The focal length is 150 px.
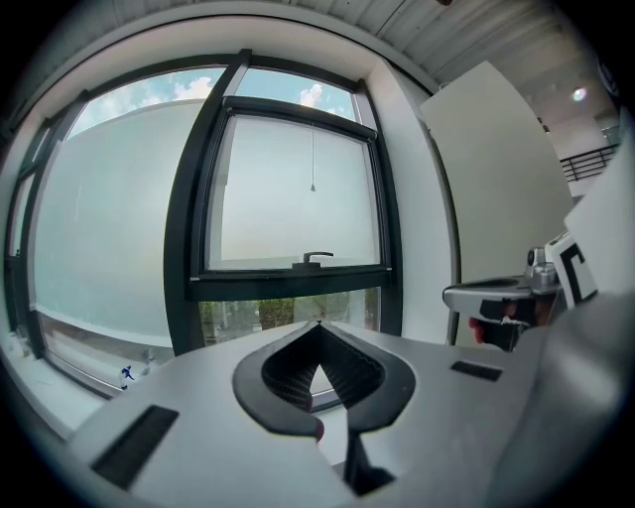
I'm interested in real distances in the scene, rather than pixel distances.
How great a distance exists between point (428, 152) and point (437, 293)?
2.032 feet

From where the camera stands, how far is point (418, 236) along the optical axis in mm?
613

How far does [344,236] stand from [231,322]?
63.5 cm

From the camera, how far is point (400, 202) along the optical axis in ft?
2.31

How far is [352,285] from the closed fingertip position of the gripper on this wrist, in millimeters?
563

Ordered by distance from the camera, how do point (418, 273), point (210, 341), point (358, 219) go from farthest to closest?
point (358, 219), point (418, 273), point (210, 341)

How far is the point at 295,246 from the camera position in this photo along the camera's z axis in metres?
0.63

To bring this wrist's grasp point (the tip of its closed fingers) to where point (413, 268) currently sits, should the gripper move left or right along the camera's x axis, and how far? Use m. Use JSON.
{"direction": "right", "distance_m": 0.441}

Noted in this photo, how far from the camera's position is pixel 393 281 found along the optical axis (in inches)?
27.99

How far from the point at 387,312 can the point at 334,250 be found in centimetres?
44.7

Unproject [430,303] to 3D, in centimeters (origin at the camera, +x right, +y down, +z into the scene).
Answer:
(48.4, 22.0, 54.3)

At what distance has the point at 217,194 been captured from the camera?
51.7 cm

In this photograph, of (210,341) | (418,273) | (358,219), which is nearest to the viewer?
(210,341)

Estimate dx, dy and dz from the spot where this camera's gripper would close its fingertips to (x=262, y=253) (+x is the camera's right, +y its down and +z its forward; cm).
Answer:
(-23.2, -5.0, 46.9)

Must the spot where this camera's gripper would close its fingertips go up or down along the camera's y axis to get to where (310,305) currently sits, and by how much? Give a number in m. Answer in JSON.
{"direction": "down", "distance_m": 0.186}

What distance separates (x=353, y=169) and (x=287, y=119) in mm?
440

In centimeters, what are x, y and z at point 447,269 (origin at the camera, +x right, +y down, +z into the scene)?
(50.3, 6.6, 47.4)

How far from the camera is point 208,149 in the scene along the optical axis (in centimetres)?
43.6

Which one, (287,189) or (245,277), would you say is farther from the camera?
(287,189)

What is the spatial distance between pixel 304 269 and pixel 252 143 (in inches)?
24.71

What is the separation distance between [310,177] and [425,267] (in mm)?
672

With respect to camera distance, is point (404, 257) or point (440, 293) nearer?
point (440, 293)

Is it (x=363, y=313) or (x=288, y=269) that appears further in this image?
(x=363, y=313)

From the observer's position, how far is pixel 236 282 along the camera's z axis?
0.47 metres

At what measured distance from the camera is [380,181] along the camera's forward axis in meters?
0.74

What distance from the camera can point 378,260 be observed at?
0.75 metres

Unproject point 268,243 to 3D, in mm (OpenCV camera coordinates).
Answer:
(-203, -37, 590)
